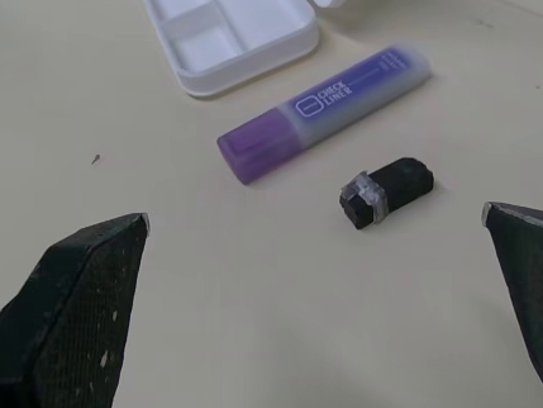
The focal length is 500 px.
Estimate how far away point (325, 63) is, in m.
0.28
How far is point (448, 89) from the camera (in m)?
0.25
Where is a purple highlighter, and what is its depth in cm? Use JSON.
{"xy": [272, 138], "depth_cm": 24.0}
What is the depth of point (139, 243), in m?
0.10
